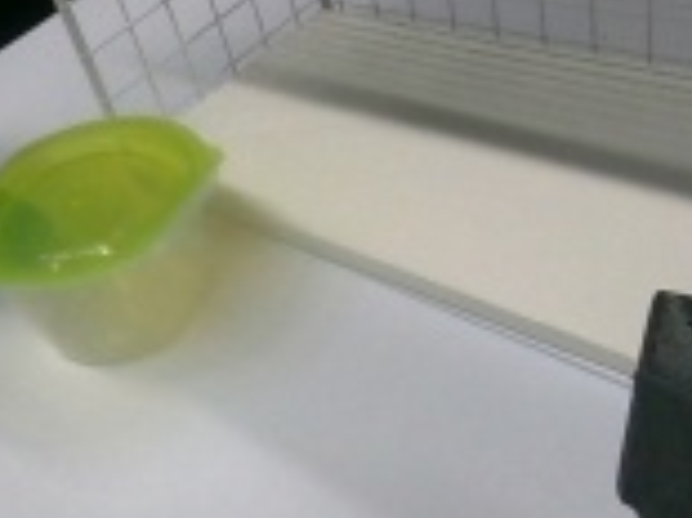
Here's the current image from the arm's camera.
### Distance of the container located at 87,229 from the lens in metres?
around 0.411 meters

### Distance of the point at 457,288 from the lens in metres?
around 0.359 meters

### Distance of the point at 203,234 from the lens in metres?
around 0.438 meters

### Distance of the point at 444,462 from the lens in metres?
around 0.318 meters

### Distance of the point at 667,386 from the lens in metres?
around 0.095 meters

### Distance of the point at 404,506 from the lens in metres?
around 0.308 meters

